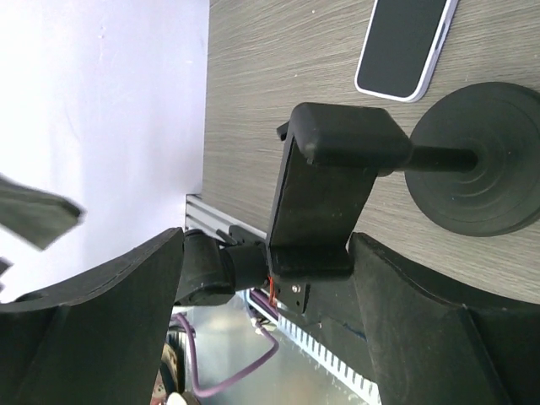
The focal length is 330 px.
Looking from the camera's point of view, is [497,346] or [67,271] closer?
[497,346]

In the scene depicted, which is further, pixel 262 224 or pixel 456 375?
pixel 262 224

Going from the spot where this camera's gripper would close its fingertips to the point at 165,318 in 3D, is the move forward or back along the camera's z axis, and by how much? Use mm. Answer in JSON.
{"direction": "back", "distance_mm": 21}

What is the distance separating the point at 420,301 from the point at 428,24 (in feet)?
0.86

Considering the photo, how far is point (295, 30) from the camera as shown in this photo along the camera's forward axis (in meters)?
0.41

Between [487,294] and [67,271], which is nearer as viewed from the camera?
[487,294]

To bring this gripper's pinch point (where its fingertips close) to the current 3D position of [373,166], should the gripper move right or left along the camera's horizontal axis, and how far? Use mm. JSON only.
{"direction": "right", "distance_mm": 36}

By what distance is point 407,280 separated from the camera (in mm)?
91

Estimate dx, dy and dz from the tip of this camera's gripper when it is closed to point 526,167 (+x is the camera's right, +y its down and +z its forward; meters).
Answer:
(0.167, -0.040, 0.061)

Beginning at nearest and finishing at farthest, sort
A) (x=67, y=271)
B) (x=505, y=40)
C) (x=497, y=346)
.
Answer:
(x=497, y=346) < (x=505, y=40) < (x=67, y=271)

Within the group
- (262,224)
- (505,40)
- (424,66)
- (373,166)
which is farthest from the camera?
(262,224)

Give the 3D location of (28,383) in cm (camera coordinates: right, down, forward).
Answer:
(-4.5, 3.3, 6.0)

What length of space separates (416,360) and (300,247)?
0.223 feet

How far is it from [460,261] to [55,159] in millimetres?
631

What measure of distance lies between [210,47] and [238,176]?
25.8cm

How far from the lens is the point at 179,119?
683 millimetres

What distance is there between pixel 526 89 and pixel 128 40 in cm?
61.8

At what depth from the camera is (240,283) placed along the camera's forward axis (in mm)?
428

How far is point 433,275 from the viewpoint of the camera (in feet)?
0.31

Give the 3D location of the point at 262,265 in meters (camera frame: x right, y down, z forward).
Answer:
(-0.011, 0.085, 0.447)

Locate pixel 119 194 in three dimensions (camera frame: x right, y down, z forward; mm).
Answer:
(-301, -15, 652)

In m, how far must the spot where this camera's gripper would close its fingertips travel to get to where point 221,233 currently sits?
0.45

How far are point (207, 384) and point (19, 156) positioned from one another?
55.9 cm

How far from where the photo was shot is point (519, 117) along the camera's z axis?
21.2 centimetres

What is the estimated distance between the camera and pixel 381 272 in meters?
0.11

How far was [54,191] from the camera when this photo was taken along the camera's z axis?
0.59m

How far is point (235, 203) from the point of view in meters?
0.56
